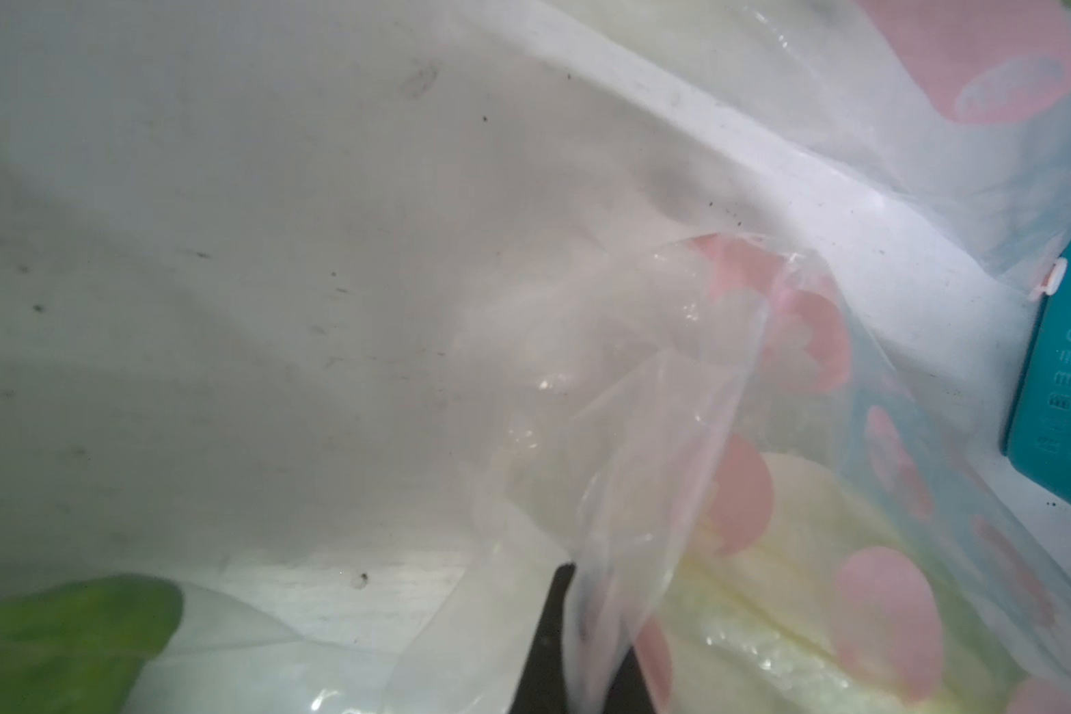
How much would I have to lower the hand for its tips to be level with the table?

3.4 centimetres

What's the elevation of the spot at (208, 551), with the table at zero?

0.0 centimetres

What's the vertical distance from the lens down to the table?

10.9 centimetres

